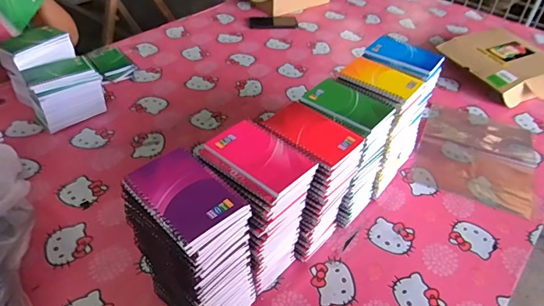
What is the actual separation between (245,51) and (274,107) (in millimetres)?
321

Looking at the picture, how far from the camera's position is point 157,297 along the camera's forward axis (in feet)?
2.085

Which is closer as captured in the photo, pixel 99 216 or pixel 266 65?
pixel 99 216

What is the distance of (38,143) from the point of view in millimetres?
925

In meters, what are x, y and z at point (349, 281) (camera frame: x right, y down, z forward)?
(0.134, 0.222, 0.666)

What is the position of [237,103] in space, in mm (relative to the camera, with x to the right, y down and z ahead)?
(-90, -132, 1054)

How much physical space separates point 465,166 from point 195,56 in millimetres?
836

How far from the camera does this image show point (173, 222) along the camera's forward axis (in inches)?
17.26

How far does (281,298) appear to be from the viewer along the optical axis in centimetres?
64.3

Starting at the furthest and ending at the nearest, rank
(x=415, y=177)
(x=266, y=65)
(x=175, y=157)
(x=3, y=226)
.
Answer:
(x=266, y=65) > (x=415, y=177) > (x=3, y=226) > (x=175, y=157)

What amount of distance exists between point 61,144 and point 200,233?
64.3 cm

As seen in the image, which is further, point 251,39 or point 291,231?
point 251,39

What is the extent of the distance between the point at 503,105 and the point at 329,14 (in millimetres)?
729

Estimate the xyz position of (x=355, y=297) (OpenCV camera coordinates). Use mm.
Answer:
(141, 242, 650)

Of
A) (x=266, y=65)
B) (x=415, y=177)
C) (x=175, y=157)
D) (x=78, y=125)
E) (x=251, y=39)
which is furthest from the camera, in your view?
(x=251, y=39)

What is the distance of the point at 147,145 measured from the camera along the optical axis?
3.028 feet

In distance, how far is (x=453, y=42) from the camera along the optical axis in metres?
1.130

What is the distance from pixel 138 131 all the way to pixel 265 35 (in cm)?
60.4

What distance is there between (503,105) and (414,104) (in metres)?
0.591

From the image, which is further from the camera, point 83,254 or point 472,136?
point 472,136

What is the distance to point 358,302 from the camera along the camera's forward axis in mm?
641

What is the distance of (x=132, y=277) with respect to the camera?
66.6 centimetres

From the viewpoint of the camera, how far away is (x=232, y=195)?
46.2cm
